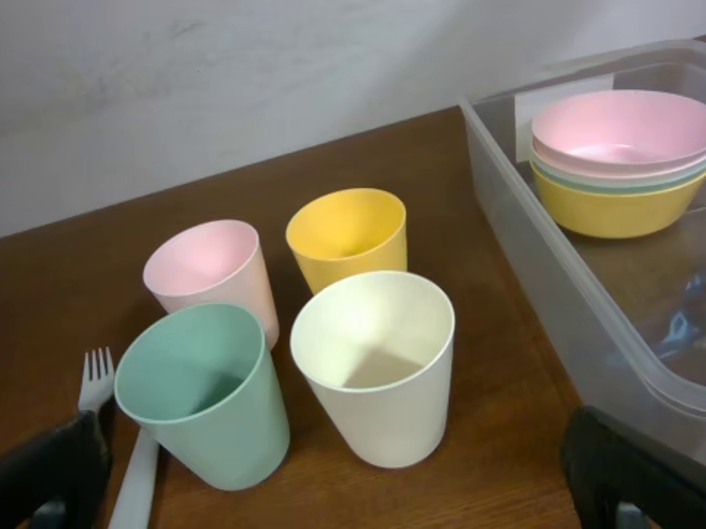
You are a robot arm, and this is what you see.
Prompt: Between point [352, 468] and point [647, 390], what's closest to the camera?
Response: point [647, 390]

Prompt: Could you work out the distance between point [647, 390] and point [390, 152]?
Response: approximately 43 centimeters

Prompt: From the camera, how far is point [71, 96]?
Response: approximately 52 centimeters

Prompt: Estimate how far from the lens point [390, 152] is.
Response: approximately 55 centimeters

